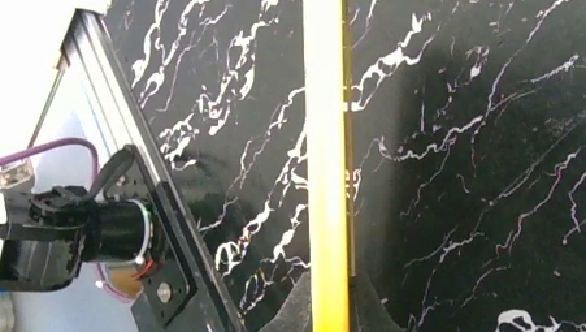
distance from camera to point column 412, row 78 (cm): 37.0
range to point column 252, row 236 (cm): 47.7
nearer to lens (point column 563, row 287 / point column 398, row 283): point column 563, row 287
